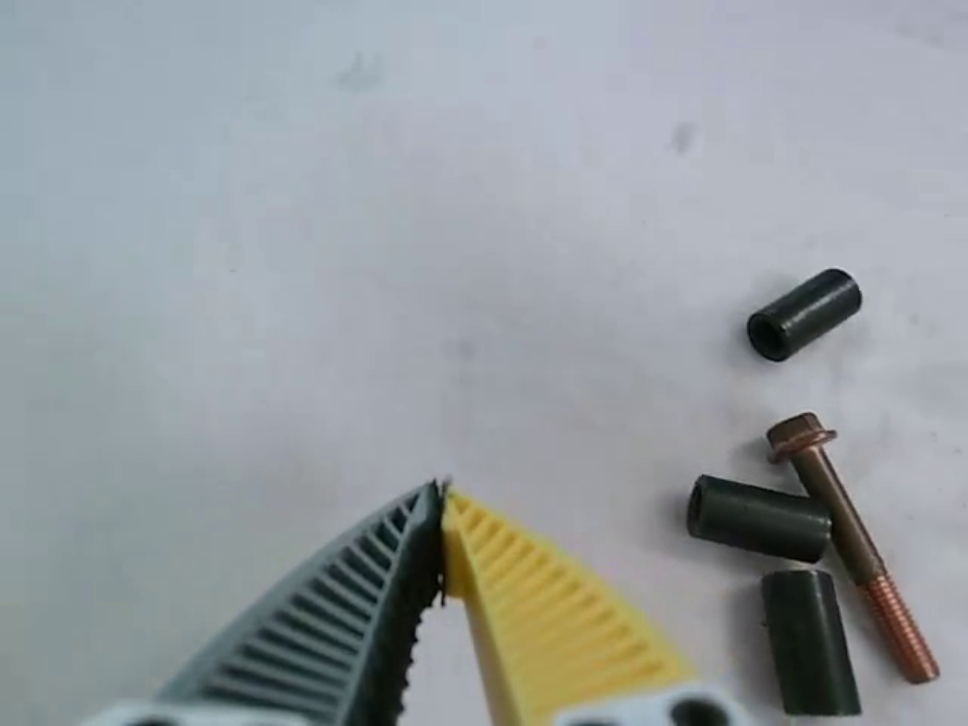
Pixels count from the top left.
**Tell me if the sleeves is wider than 0.8 cm. (Y/N)**
Y

